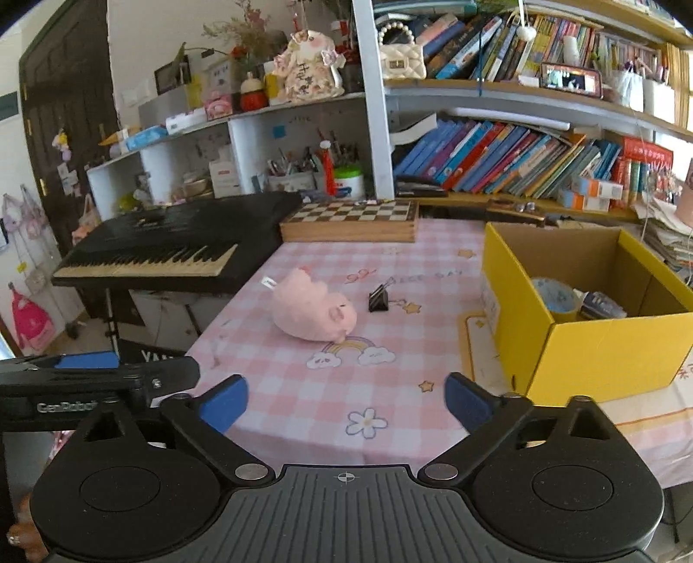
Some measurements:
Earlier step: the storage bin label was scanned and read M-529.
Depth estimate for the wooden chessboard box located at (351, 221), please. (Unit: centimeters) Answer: around 62.3 centimetres
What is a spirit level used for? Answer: A spirit level is used to check whether a surface is perfectly horizontal or vertical.
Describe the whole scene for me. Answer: A robot gripper reaches toward a table in a cluttered room, where a few items sit on a patterned cloth. Behind the table are shelves filled with books, pens and decorations. A musical keyboard stands to the left, with a dark door and hanging bags beyond it.
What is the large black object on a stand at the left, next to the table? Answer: An electronic keyboard
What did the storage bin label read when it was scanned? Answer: The storage bin label read M-529.
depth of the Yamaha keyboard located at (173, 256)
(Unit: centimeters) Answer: around 68.0 centimetres
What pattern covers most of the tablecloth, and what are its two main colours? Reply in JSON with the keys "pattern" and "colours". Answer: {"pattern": "checked", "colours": ["pink", "white"]}
